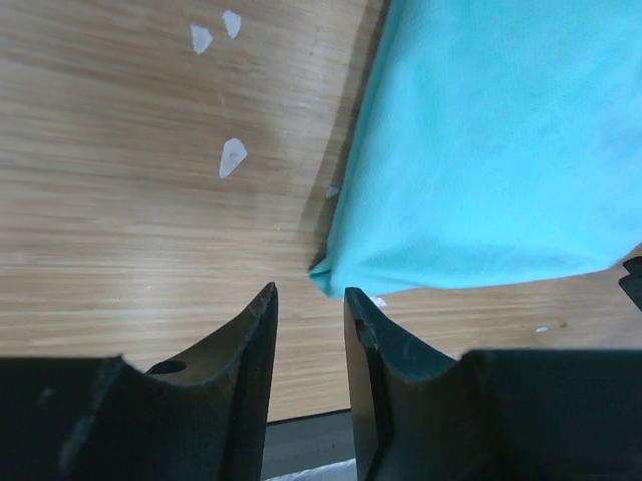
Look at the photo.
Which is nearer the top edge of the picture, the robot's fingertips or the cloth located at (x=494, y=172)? the cloth located at (x=494, y=172)
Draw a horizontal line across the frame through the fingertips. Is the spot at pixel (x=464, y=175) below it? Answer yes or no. no
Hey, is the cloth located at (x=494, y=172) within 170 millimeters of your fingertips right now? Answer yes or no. yes
